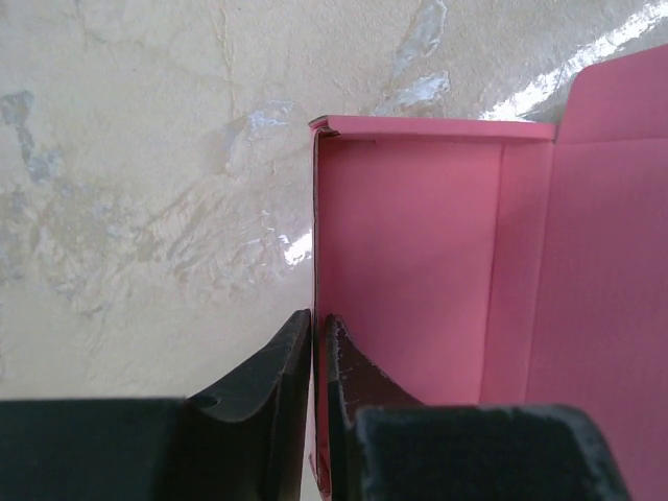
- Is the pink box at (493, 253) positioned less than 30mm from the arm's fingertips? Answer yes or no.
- no
